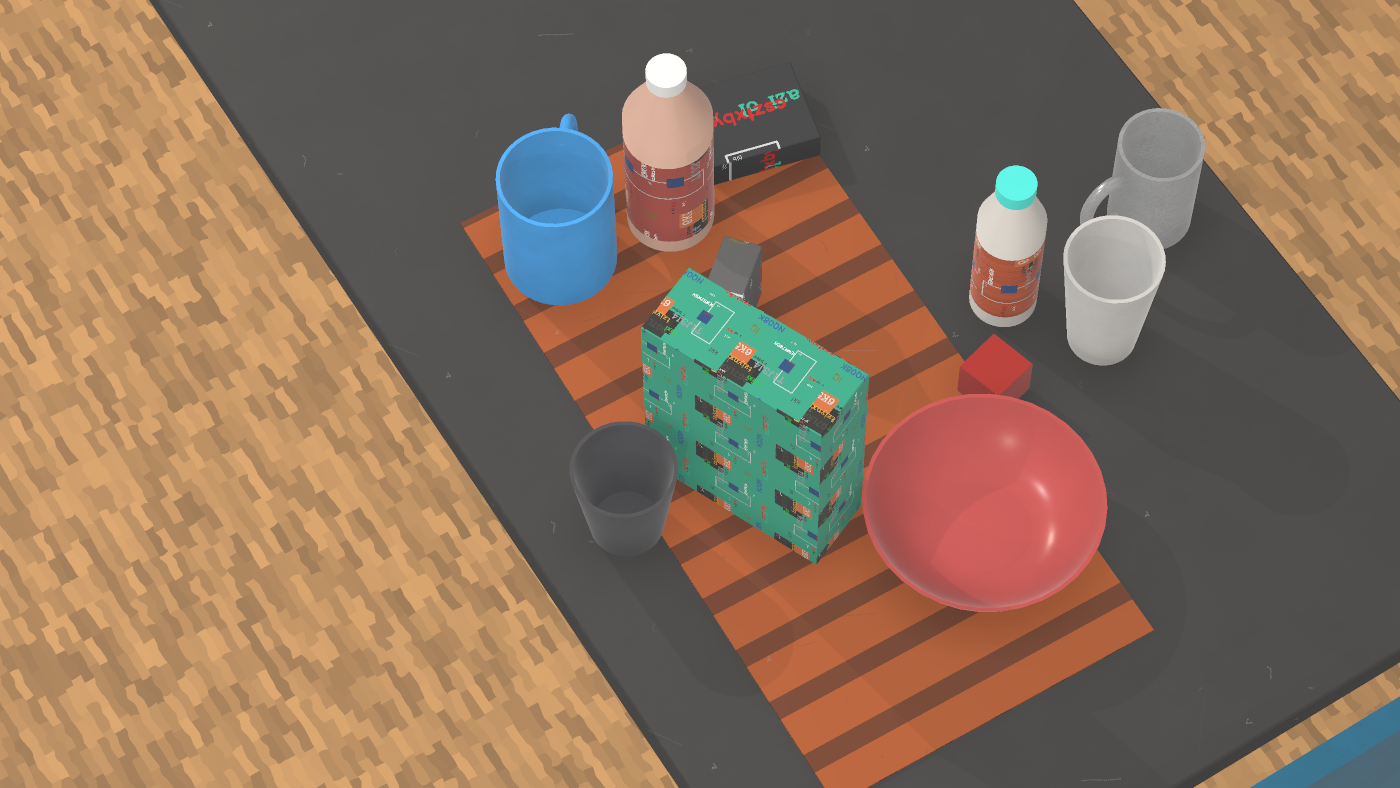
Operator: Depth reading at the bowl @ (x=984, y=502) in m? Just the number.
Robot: 2.80
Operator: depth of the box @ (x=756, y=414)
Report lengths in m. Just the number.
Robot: 2.64
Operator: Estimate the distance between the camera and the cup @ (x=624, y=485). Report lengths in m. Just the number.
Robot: 2.80
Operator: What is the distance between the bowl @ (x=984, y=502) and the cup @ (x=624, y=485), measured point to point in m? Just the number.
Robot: 0.27
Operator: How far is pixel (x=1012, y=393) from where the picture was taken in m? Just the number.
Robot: 2.82
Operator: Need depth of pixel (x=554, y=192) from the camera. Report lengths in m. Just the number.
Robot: 2.90
